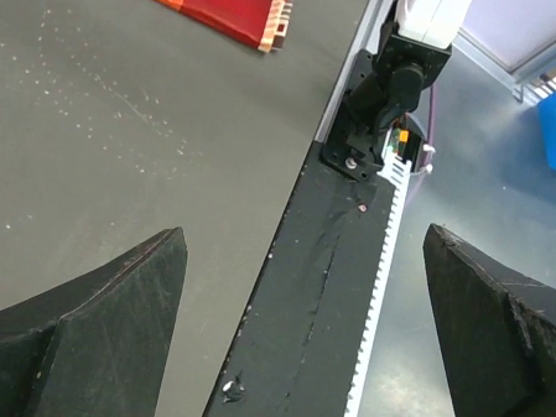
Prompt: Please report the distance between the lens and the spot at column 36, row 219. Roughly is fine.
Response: 15 in

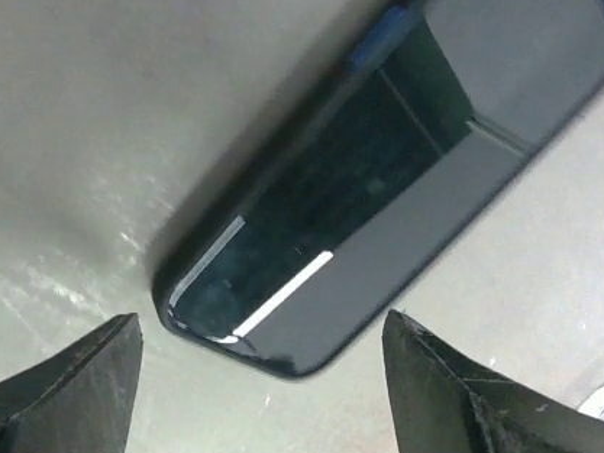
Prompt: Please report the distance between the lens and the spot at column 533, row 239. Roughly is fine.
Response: 9 in

